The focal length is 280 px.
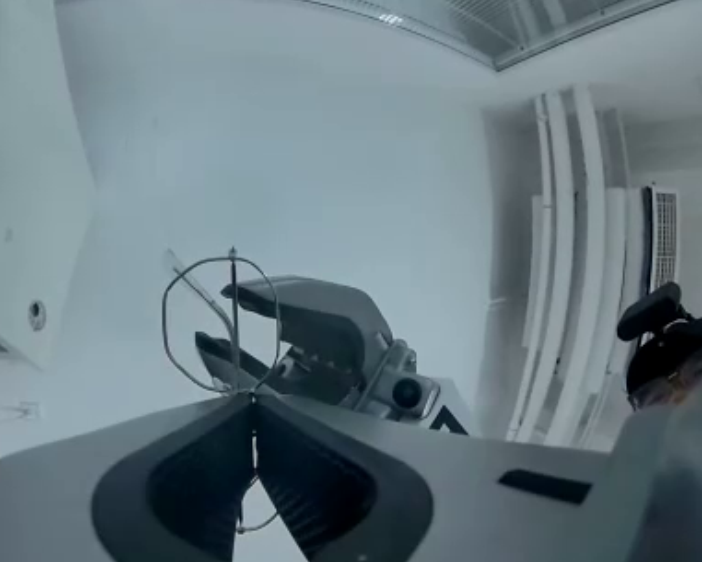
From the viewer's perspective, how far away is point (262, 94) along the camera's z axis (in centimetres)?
81.7

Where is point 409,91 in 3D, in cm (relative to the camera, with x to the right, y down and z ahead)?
(31.8, -85.9, 116.4)

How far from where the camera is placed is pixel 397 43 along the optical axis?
876 millimetres

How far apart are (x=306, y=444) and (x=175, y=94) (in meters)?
1.03

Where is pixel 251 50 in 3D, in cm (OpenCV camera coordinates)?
(-29.8, -81.7, 74.9)

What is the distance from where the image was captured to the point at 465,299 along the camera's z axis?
4.896 ft

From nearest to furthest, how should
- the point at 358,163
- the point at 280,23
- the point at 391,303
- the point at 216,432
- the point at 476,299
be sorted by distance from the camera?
the point at 216,432 < the point at 280,23 < the point at 358,163 < the point at 391,303 < the point at 476,299

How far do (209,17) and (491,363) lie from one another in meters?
2.17

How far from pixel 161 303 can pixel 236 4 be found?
96.5 centimetres

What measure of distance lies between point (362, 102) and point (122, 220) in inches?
39.95

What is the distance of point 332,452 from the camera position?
6.9 cm

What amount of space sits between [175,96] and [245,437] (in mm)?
1010

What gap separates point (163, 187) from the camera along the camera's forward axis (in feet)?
2.27

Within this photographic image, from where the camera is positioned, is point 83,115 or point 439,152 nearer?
point 83,115

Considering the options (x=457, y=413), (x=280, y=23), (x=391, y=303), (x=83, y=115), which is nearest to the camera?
(x=457, y=413)

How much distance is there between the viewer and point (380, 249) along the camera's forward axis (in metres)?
1.15

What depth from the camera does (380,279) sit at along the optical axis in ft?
3.83

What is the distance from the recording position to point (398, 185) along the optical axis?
1.18 m

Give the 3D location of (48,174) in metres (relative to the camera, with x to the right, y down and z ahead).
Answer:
(-0.590, -0.213, 0.317)

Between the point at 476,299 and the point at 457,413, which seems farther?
the point at 476,299

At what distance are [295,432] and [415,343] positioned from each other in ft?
4.28

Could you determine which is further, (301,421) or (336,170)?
(336,170)

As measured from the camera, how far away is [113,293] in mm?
644
